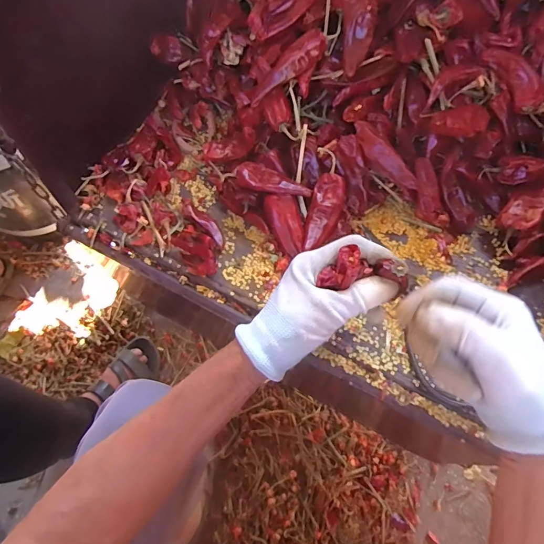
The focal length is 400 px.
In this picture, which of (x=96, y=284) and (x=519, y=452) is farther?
(x=96, y=284)

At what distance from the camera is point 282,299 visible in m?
0.311

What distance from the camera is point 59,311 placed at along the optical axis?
85.8 centimetres

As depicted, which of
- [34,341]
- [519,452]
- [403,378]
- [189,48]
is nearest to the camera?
[519,452]

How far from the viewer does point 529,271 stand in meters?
0.397

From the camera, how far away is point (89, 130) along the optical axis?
50.2 centimetres

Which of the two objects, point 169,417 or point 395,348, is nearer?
point 169,417

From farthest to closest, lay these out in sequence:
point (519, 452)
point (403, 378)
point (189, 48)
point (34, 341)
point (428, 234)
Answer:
1. point (34, 341)
2. point (189, 48)
3. point (428, 234)
4. point (403, 378)
5. point (519, 452)

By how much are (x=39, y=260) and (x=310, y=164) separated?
72.5 centimetres

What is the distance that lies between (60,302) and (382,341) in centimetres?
74.0

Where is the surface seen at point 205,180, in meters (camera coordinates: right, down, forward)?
(-0.079, -0.108, 0.476)

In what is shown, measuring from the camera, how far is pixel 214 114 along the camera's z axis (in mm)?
518

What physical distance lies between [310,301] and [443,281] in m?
0.095

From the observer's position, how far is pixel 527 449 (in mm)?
267

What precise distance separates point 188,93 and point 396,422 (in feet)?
2.186

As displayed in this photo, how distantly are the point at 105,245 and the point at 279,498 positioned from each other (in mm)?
508

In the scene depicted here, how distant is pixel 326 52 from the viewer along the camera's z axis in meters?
0.415

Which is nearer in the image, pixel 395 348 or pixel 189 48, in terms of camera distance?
pixel 395 348

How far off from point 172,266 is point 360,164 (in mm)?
225

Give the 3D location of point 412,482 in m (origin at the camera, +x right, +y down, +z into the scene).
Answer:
(0.255, 0.382, 0.727)

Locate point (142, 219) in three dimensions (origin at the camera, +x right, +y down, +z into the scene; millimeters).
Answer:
(-141, -57, 438)

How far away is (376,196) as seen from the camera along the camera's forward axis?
0.434m

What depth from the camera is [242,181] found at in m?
0.418
